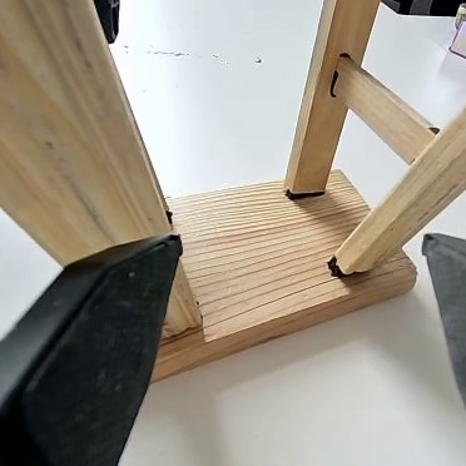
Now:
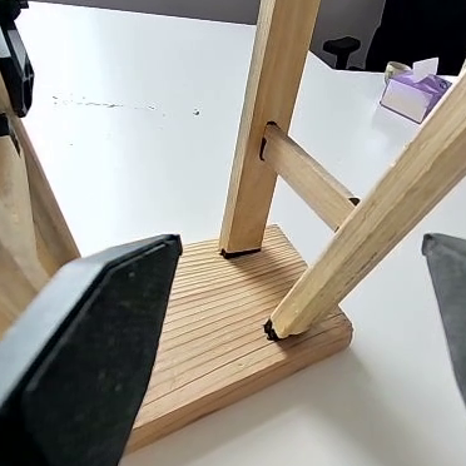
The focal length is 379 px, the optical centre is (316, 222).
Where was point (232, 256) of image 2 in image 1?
[296, 197]
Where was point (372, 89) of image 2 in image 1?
[441, 35]
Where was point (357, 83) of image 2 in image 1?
[425, 28]
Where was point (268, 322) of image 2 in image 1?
[333, 259]
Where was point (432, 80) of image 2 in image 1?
out of view
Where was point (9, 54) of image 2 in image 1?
out of view
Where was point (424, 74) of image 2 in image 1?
out of view
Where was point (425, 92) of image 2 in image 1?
out of view
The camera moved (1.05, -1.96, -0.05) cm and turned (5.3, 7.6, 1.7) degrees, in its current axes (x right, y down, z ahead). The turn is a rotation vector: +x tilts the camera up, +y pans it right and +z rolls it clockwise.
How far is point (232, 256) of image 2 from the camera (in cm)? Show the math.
Match in image 1: (296, 197)
Lens distortion: small
With the camera's turn undone = (296, 197) rotated by (-5.3, -7.6, -1.7) degrees = (245, 233)
Parallax in y = 233 - 256 = -23 px
Pixels from centre = 233 - 222 = 11 px
Depth = (focal length * move down - pixels from centre * move ahead) / parallax = (379 * (-1.96) - 11 * (-0.05)) / (-23) = (-742.84 - (-0.55)) / (-23) = -742.29 / (-23) = 32.3 cm
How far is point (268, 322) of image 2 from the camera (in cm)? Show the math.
Match in image 1: (333, 259)
Lens distortion: small
With the camera's turn undone = (333, 259) rotated by (-5.3, -7.6, -1.7) degrees = (284, 295)
Parallax in y = 295 - 322 = -27 px
Pixels from centre = 295 - 222 = 73 px
Depth = (focal length * move down - pixels from centre * move ahead) / parallax = (379 * (-1.96) - 73 * (-0.05)) / (-27) = (-742.84 - (-3.65)) / (-27) = -739.19 / (-27) = 27.4 cm
